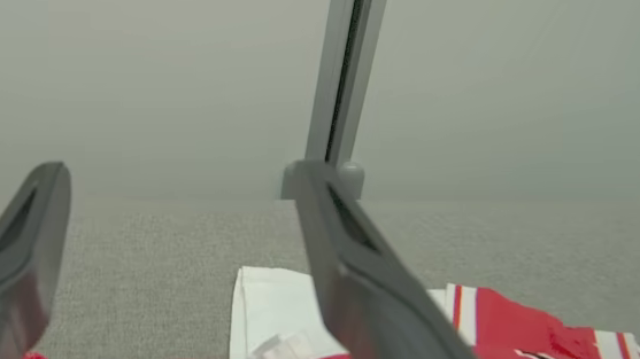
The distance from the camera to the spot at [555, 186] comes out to 0.92 m.
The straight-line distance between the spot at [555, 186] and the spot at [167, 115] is 0.58 m.
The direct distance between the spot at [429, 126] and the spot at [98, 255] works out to 0.56 m.
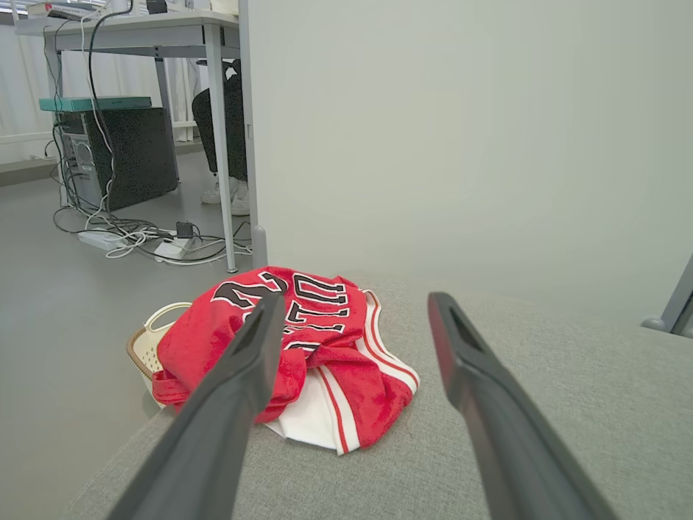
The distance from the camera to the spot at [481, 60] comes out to 0.67 m.
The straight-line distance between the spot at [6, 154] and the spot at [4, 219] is 0.91 m.
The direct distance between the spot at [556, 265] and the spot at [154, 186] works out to 2.14 m.
